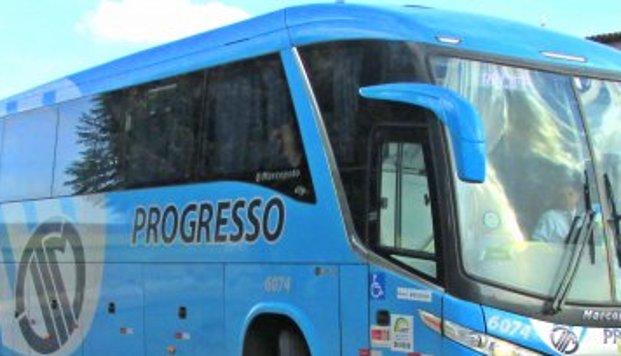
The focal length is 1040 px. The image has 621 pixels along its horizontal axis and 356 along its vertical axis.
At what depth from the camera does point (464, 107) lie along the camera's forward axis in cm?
705

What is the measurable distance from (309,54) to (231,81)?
1255 mm

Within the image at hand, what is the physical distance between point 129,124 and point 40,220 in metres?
2.30

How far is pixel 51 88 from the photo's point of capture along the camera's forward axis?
43.2ft

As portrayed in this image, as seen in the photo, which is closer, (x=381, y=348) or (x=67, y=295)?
(x=381, y=348)

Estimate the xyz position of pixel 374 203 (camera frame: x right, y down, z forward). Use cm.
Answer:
(49, 20, 811)

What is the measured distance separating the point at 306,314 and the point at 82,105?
16.3ft

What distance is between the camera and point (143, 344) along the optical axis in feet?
35.7

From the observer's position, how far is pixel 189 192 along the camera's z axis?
405 inches

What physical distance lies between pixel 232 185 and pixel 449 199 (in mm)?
2795

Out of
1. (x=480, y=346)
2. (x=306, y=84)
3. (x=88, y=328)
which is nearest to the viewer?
(x=480, y=346)

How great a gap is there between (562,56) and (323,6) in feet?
6.69

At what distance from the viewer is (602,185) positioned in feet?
25.9

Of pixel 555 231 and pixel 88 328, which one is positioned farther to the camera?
pixel 88 328

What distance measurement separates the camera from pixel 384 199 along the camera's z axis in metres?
8.04

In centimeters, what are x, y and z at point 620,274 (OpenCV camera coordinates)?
(227, 71, 770)

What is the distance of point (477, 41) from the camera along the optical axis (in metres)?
8.12

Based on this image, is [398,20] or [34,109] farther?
[34,109]

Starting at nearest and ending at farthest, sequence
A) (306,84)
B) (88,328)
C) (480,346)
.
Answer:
(480,346) → (306,84) → (88,328)

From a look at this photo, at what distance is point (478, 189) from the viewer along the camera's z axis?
7537 millimetres

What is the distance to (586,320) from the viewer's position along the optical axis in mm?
7424

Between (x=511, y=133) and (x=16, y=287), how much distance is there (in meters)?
7.95

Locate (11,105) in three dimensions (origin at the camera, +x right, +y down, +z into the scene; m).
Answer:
(-4.02, -0.97, 13.98)
